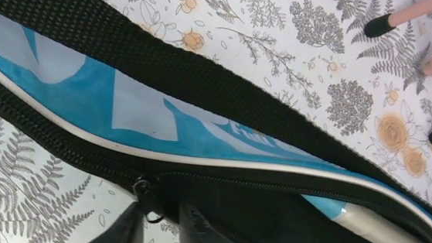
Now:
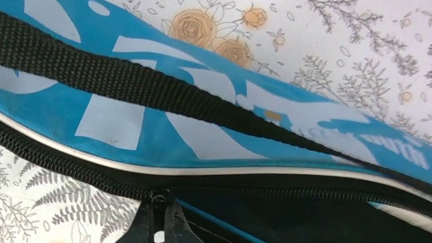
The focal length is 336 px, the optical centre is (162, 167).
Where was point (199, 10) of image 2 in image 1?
[143, 25]
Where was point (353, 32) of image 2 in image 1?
[274, 67]
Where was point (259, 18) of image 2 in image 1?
[197, 41]
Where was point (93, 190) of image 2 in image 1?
[20, 197]
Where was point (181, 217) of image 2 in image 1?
on the gripper
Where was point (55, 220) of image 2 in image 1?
out of view
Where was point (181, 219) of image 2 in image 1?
on the gripper
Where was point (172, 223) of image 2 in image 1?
on the gripper
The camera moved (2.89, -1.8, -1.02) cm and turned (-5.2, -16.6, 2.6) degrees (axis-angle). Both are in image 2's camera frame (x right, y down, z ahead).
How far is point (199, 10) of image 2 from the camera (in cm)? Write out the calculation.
Same point in image 1: (143, 25)
Lens distortion: small
Corrected for the turn = (143, 25) rotated by (5.2, 16.6, -2.6) degrees = (235, -18)
Shift in x = 235 - 199 = 36 px
Pixels from centre = 235 - 162 = 73 px
Depth = (focal length * move right - pixels from centre * move ahead) / shift = (336 * 2.89 - 73 * (-1.02)) / 36 = (971.04 - (-74.46)) / 36 = 1045.5 / 36 = 29.0 cm
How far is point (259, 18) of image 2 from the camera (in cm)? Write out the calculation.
Same point in image 1: (197, 41)
Lens distortion: small
Corrected for the turn = (197, 41) rotated by (5.2, 16.6, -2.6) degrees = (298, -11)
Shift in x = 298 - 259 = 39 px
Pixels from centre = 298 - 162 = 136 px
Depth = (focal length * move right - pixels from centre * move ahead) / shift = (336 * 2.89 - 136 * (-1.02)) / 39 = (971.04 - (-138.72)) / 39 = 1109.76 / 39 = 28.5 cm
